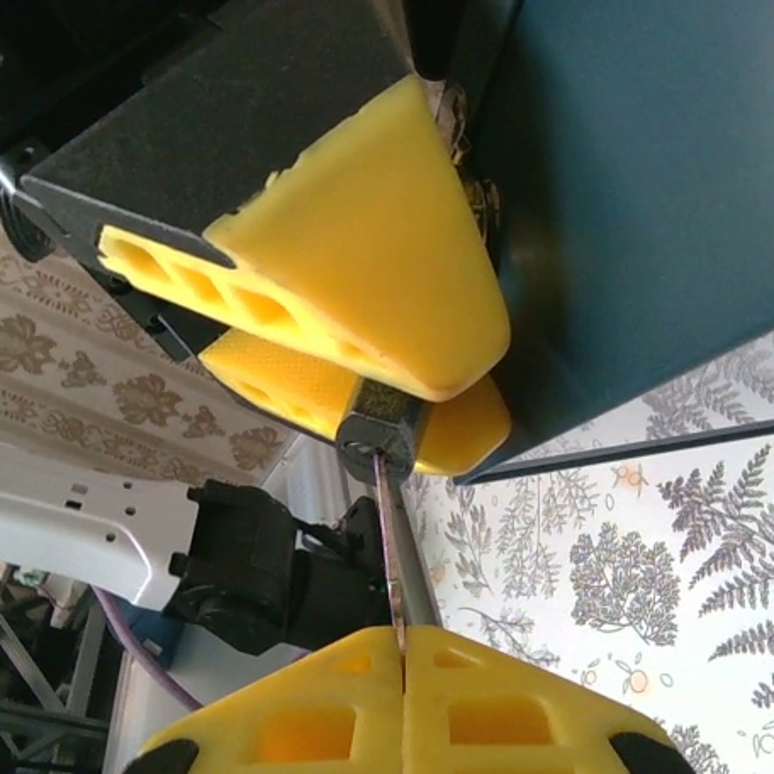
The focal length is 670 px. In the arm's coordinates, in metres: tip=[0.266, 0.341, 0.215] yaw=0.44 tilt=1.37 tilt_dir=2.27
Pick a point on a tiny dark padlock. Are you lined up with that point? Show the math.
Tiny dark padlock: pixel (377, 413)
Where the gripper would land if it went straight down: right of the image
Error right in the image ≈ 0.016 m, after correcting for the viewing angle (in raw pixels, the point is left of the landing spot)
Error up in the image ≈ 0.025 m
Image right, in the arm's axes = (cos(yaw), sin(yaw)) = (cos(0.44), sin(0.44)) = (0.905, 0.426)
Image up, in the arm's axes = (-sin(yaw), cos(yaw)) = (-0.426, 0.905)
Move = error right × image right + error up × image up = 0.016 × (0.905, 0.426) + 0.025 × (-0.426, 0.905) = (0.004, 0.029) m
Goal = tip + move = (0.266, 0.341) + (0.004, 0.029) = (0.270, 0.370) m
Distance to move = √(0.004² + 0.029²) = 0.029 m
Lined up (within 0.02 m)? 0.029 ≥ 0.02, so no
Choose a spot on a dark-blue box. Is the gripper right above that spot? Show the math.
Dark-blue box: pixel (693, 187)
Where the gripper would land if it went straight down: right of the image
Error right in the image ≈ 0.066 m, after correcting for the viewing angle (in raw pixels, the point is left of the landing spot)
Error up in the image ≈ 0.019 m
Image right, in the arm's axes = (cos(yaw), sin(yaw)) = (cos(0.44), sin(0.44)) = (0.905, 0.426)
Image up, in the arm's axes = (-sin(yaw), cos(yaw)) = (-0.426, 0.905)
Move = error right × image right + error up × image up = 0.066 × (0.905, 0.426) + 0.019 × (-0.426, 0.905) = (0.052, 0.045) m
Goal = tip + move = (0.266, 0.341) + (0.052, 0.045) = (0.318, 0.386) m
Distance to move = √(0.052² + 0.045²) = 0.069 m
Lined up (within 0.02 m)? 0.069 ≥ 0.02, so no
